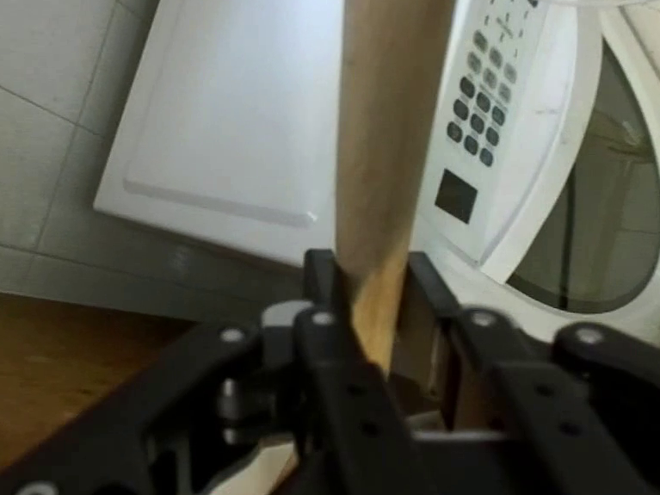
**Question:** camera to the wooden spoon at (390,114) distance pls
Answer in centimetres. Just the number.
**Answer:** 13.0

**Question:** distance camera the surface at (194,280)
Answer in centimetres. Just the number.
**Answer:** 67.1

**Question:** How far does the surface at (32,307) sit from the wooden spoon at (390,114)? Answer in centimetres. Just the number.
**Answer:** 37.9

**Question:** The surface at (117,256) or the surface at (186,52): which one is farther away from the camera?
**Answer:** surface at (117,256)

**Question:** The surface at (475,399) is how far from the camera? Answer in centimetres. Just the number.
**Answer:** 11.8

**Question:** camera to the surface at (32,199) longer than camera to the surface at (430,296)? Answer yes or no.
**Answer:** yes

**Question:** Estimate the camera's range to the surface at (32,307). Answer in centimetres. Just the number.
**Answer:** 42.8

**Question:** What distance separates the surface at (475,399) from the surface at (117,256)? Answer in centimetres. Just the number.
**Answer:** 49.3

